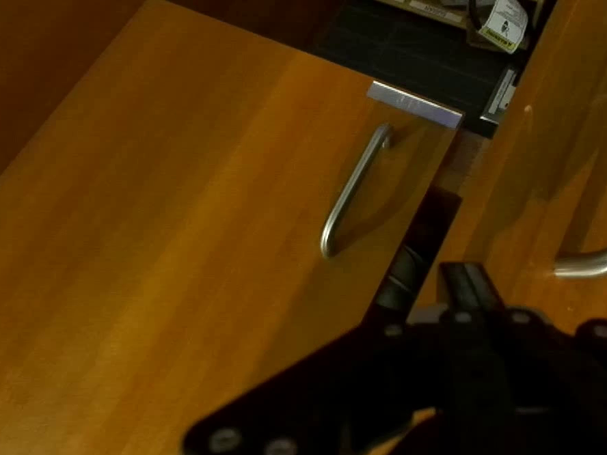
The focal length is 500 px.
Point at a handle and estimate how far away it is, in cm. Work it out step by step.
Position in the image: (381, 139)
Opposite edges: (322, 253), (387, 124)
Apparent size = √((387 - 322)² + (253 - 124)²) = 144 px
Physical size ≈ 10.3 cm
Depth = focal length × physical size / apparent size = 500 × 10.3 / 144 = 35.8 cm
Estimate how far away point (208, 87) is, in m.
0.408
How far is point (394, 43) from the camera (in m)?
0.827
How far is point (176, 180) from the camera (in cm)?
37.5
